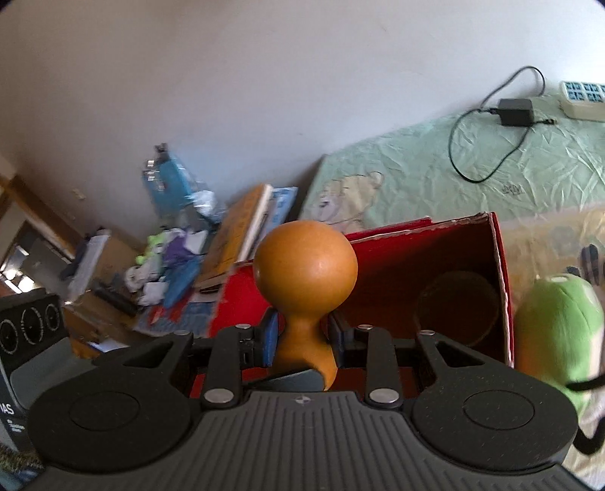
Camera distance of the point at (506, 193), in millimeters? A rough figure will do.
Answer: 296mm
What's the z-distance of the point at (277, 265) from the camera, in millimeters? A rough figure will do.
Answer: 112mm
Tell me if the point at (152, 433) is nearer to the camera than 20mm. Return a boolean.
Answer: false
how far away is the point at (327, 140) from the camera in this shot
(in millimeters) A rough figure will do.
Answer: 625mm
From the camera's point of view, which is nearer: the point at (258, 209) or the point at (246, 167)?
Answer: the point at (258, 209)
